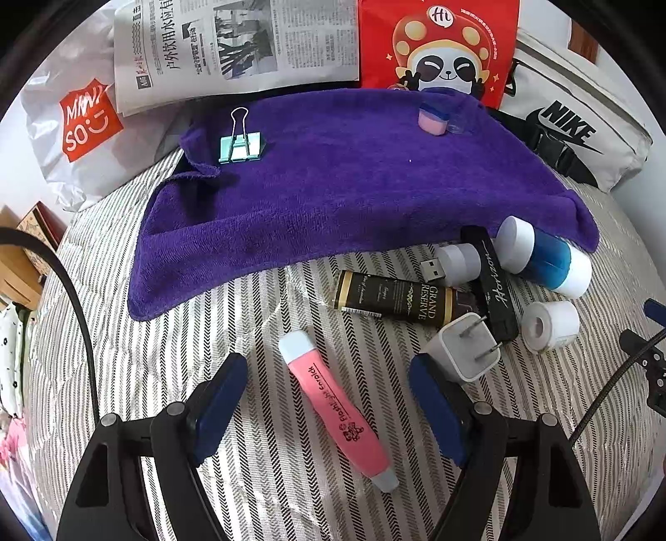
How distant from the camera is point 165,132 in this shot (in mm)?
221

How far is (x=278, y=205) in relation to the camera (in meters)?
0.172

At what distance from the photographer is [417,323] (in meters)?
0.129

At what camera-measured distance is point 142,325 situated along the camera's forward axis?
136 mm

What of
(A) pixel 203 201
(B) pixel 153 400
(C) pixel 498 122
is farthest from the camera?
(C) pixel 498 122

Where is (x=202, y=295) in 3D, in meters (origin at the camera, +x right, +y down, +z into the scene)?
(-0.078, 0.004, 0.144)

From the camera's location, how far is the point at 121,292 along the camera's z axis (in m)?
0.149

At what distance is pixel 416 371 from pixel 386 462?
0.043 metres

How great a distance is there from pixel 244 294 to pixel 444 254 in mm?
115

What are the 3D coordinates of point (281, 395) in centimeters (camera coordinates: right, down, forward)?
(-2.3, 5.1, 11.5)

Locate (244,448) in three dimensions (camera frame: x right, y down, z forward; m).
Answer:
(-0.041, 0.077, 0.101)

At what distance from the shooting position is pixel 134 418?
105 millimetres

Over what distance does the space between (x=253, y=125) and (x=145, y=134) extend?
0.133 meters

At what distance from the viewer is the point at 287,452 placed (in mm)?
100

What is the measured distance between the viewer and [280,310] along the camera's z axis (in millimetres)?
136

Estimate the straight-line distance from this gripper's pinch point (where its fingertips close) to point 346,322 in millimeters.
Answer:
20

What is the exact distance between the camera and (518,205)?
13.0cm

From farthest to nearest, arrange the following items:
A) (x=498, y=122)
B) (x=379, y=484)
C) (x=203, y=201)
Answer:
(x=498, y=122) > (x=203, y=201) > (x=379, y=484)

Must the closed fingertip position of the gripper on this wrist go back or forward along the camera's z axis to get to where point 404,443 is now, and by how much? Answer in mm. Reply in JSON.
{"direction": "back", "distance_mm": 31}

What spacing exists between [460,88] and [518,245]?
0.276 meters

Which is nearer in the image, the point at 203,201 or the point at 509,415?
the point at 509,415

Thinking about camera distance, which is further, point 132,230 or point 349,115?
point 349,115

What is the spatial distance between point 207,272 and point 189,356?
1.97 inches

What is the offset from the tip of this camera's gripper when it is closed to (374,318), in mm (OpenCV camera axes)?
(24, -20, 2)

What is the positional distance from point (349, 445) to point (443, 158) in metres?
0.237

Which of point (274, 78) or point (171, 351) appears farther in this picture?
point (274, 78)

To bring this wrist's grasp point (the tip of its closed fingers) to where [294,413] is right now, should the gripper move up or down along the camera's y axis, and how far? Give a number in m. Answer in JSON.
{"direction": "down", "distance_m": 0.024}
